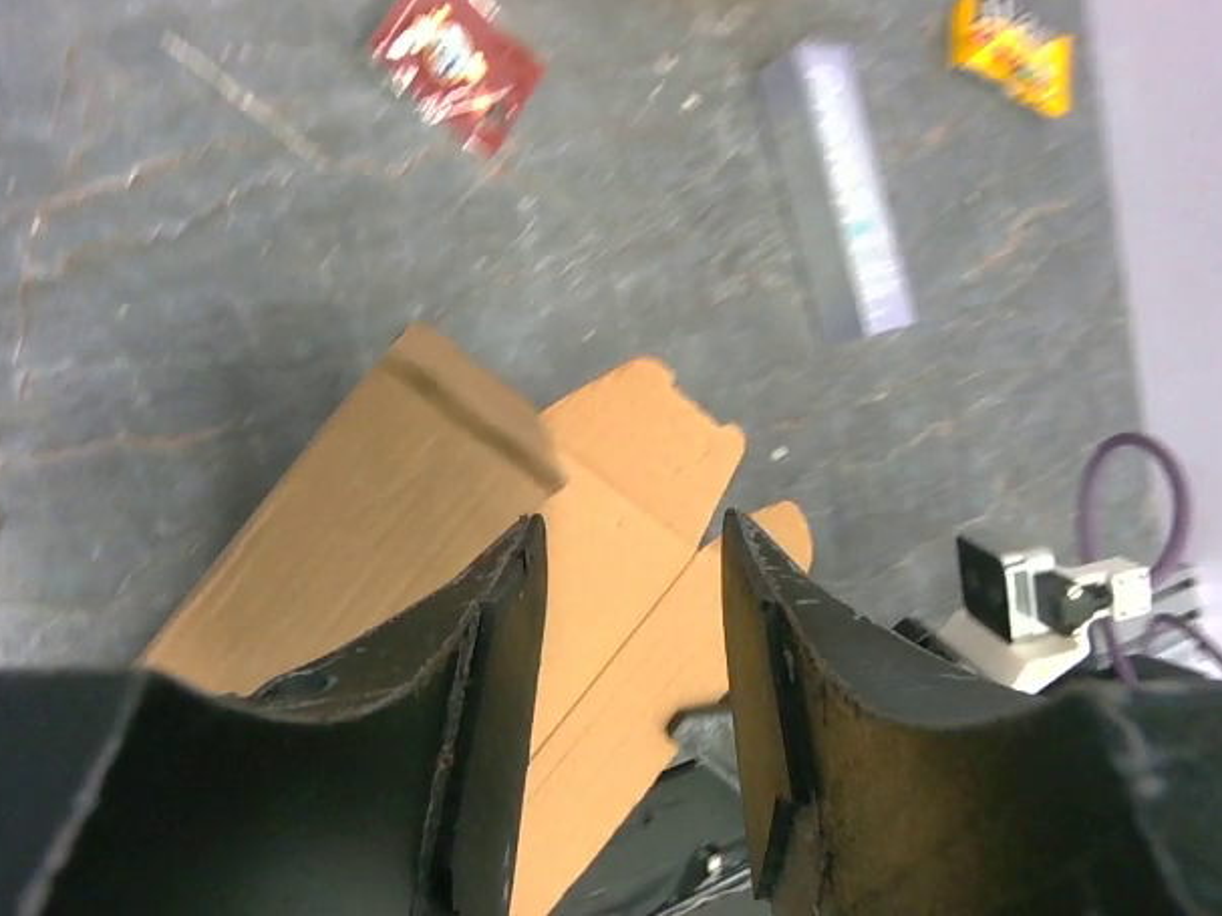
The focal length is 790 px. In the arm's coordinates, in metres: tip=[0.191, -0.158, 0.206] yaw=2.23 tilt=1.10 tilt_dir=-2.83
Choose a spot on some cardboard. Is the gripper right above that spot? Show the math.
Cardboard: at (611, 749)
Going straight down, the gripper lands at: (432, 538)
Offset right in the image ~ 0.089 m
Offset up in the image ~ -0.084 m
Image right, in the arm's axes = (cos(yaw), sin(yaw)) = (cos(2.23), sin(2.23)) = (-0.612, 0.790)
Image up, in the arm's axes = (-sin(yaw), cos(yaw)) = (-0.790, -0.612)
Move = offset right * image right + offset up * image up = 0.089 * (-0.612, 0.790) + (-0.084) * (-0.790, -0.612) = (0.012, 0.122) m
New position = tip + move = (0.191, -0.158) + (0.012, 0.122) = (0.203, -0.036) m
Distance to move = sqrt(0.012**2 + 0.122**2) = 0.123 m
Lined up (within 0.02 m)? 0.123 >= 0.02, so no
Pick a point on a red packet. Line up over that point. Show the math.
Red packet: at (472, 75)
Going straight down, the gripper lands at: (432, 538)
Offset right in the image ~ 0.042 m
Offset up in the image ~ 0.211 m
Image right, in the arm's axes = (cos(yaw), sin(yaw)) = (cos(2.23), sin(2.23)) = (-0.612, 0.790)
Image up, in the arm's axes = (-sin(yaw), cos(yaw)) = (-0.790, -0.612)
Move = offset right * image right + offset up * image up = 0.042 * (-0.612, 0.790) + 0.211 * (-0.790, -0.612) = (-0.192, -0.096) m
New position = tip + move = (0.191, -0.158) + (-0.192, -0.096) = (-0.001, -0.254) m
Distance to move = sqrt((-0.192)**2 + (-0.096)**2) = 0.215 m
Lined up before moving (within 0.02 m)? 0.215 >= 0.02, so no
